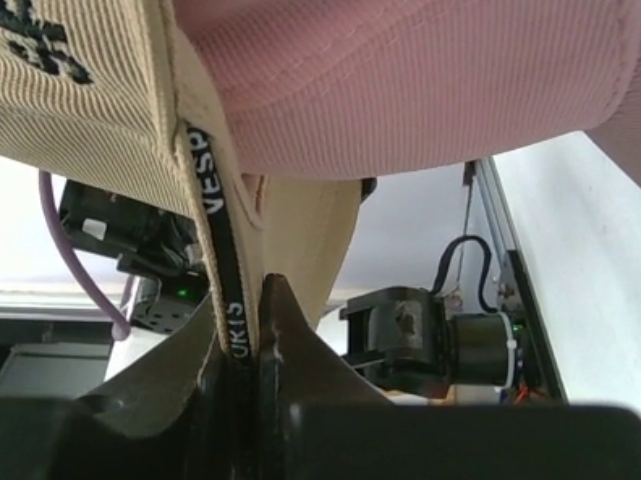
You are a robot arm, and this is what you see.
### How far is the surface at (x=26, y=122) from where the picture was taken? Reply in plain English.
Estimated at 3.4 inches.

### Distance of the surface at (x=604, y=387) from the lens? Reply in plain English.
Roughly 15.7 inches from the viewpoint.

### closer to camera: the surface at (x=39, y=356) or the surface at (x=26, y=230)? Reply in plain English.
Should be the surface at (x=26, y=230).

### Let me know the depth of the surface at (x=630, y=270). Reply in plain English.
Roughly 14.2 inches.

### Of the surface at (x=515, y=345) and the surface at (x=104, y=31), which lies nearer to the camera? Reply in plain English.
That would be the surface at (x=104, y=31).

